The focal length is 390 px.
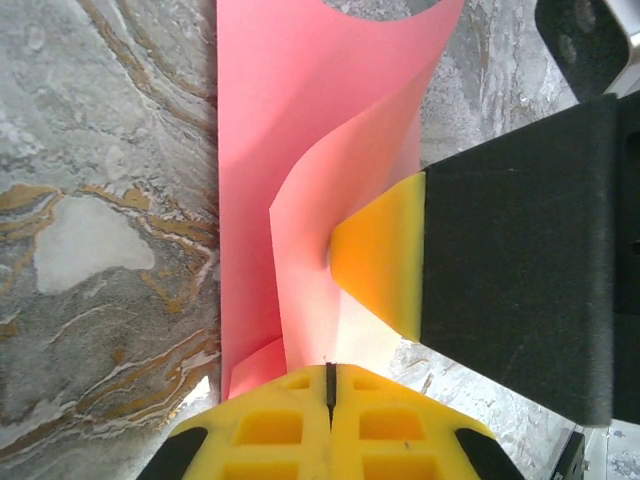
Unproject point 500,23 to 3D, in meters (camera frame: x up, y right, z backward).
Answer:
(0.118, 0.095, -0.211)

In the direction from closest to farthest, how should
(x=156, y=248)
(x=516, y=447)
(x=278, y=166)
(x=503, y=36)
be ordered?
(x=156, y=248) → (x=278, y=166) → (x=503, y=36) → (x=516, y=447)

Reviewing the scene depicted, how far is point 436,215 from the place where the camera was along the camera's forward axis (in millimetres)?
81

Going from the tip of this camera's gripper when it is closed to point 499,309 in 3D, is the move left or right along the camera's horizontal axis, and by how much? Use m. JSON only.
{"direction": "right", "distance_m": 0.031}

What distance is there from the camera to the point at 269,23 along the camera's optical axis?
0.103 meters

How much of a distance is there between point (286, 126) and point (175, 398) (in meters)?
0.075

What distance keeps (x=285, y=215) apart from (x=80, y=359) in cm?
5.5

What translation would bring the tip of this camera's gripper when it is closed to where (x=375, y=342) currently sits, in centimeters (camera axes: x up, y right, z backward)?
(-0.2, 1.7, -5.1)

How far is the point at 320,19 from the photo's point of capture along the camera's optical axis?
0.379 feet

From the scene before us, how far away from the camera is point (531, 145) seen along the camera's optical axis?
0.072 meters

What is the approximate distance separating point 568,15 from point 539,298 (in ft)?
0.356

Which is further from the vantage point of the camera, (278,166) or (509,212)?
(278,166)

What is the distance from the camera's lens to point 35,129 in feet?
0.227

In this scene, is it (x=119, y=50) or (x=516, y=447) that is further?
(x=516, y=447)

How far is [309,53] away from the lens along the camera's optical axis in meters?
0.113

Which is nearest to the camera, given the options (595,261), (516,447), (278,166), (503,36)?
(595,261)

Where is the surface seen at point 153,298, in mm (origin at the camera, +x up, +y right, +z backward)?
(-13, -38, -86)

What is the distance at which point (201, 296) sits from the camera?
0.095 m

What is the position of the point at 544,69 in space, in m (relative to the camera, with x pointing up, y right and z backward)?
(0.119, 0.152, -0.269)

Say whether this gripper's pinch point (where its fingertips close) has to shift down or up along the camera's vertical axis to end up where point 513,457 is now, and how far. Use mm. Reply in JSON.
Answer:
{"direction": "down", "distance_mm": 120}

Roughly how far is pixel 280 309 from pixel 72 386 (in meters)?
0.048

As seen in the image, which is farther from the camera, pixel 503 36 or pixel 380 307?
pixel 503 36

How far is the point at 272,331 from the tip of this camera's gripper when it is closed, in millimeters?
26

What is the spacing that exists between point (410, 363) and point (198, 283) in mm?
107

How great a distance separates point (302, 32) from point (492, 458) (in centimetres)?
11.0

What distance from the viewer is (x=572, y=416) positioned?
0.066 m

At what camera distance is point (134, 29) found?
3.13 inches
